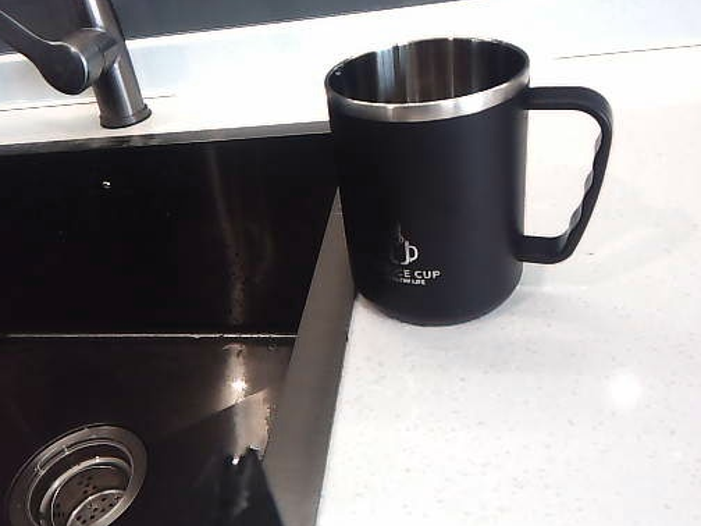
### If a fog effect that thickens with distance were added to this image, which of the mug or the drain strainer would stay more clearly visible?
The mug.

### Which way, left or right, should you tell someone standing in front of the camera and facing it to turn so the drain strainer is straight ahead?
Right.

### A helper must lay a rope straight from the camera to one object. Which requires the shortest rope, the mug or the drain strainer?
The mug.

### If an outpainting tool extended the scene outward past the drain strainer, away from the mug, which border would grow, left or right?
Left.

